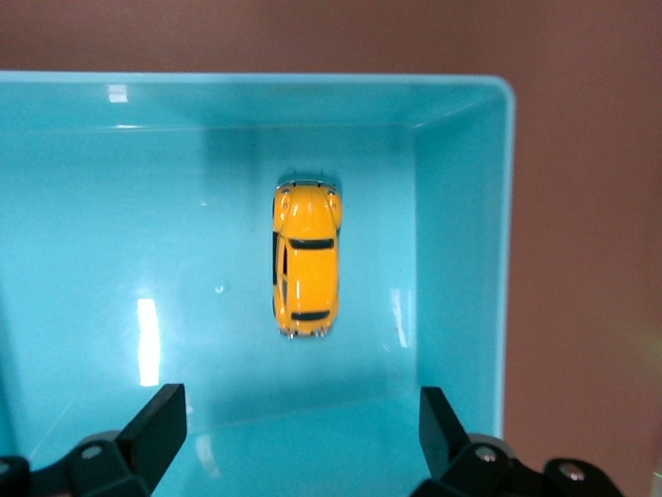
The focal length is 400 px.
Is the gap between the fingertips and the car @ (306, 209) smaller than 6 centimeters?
No.

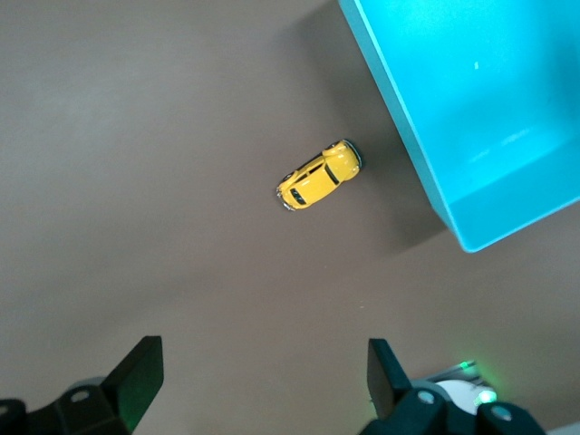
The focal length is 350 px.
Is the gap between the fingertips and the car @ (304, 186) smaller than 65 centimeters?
Yes.

